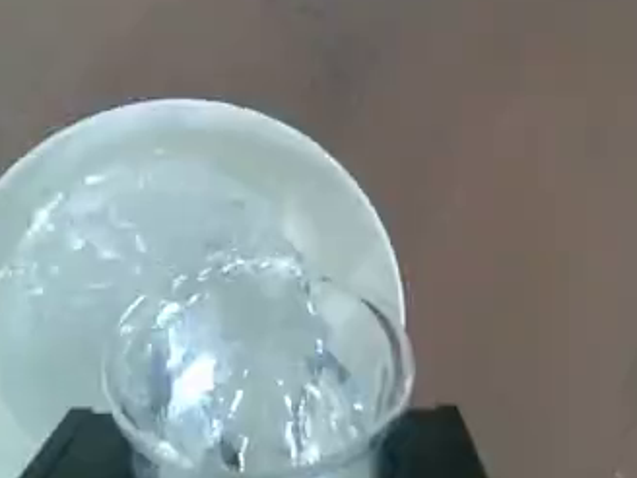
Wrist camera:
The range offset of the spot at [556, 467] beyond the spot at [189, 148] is 3.7 inches.
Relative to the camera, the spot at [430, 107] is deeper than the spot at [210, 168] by 2.3 inches.
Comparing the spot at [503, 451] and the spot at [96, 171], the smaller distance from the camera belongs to the spot at [96, 171].
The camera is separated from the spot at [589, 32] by 11.4 inches.
